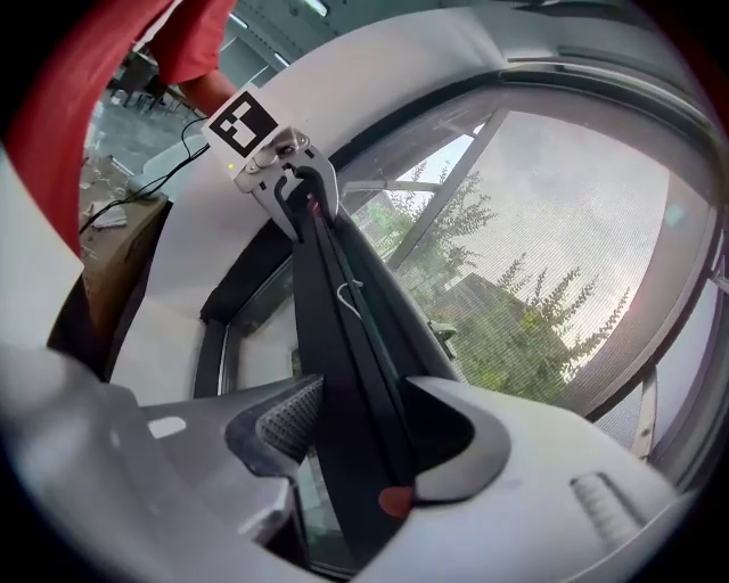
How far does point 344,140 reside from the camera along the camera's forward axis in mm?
341

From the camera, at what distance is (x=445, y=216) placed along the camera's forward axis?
502 mm

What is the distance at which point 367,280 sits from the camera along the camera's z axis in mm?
131

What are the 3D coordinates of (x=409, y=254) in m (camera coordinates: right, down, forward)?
(0.169, -0.139, 0.614)

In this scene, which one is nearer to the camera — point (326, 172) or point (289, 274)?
point (326, 172)

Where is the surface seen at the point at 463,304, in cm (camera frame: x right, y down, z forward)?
(26.7, 3.3, 42.6)

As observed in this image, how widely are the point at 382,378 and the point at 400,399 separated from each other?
0.053 feet

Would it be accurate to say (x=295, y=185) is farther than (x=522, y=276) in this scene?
Yes

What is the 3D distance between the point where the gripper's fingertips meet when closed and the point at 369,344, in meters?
0.022

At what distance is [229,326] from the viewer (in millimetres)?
615

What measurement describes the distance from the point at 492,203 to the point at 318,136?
1.575 feet

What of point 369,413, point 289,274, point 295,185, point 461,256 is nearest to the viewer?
point 369,413

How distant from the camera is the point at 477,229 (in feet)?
1.354

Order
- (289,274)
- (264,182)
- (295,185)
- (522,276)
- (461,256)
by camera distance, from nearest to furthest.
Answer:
1. (264,182)
2. (522,276)
3. (295,185)
4. (461,256)
5. (289,274)

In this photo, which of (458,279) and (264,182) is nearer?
(264,182)

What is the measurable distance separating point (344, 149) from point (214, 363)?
815mm

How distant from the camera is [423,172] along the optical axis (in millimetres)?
450

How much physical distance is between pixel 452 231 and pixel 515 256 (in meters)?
0.200

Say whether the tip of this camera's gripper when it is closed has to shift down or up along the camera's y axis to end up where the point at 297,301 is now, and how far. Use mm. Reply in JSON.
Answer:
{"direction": "up", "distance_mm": 45}

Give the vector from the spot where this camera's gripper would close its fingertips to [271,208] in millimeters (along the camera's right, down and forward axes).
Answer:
(-111, -161, 89)

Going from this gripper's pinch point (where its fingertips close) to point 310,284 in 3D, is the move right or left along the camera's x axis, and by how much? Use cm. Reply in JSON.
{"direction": "left", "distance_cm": 4.2}

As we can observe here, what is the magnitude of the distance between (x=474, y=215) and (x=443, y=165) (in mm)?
192

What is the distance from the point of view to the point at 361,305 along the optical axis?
4.85 inches

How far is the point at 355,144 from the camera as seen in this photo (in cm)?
34.8

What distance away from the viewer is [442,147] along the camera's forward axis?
1.342 ft

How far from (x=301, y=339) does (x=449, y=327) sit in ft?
1.399

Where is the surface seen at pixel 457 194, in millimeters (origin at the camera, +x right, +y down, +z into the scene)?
(302, -316, 473)
